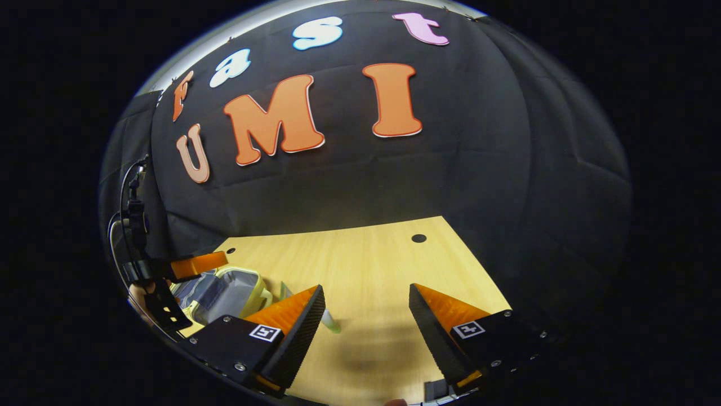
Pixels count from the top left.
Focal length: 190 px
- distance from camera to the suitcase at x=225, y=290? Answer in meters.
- 0.424 meters
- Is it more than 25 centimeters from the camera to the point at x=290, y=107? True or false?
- true
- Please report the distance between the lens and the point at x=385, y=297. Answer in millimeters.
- 402 millimeters
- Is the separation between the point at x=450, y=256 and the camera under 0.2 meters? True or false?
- false
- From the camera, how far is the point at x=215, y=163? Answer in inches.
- 22.5 inches
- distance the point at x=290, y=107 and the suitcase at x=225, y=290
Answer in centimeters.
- 72.7 centimeters
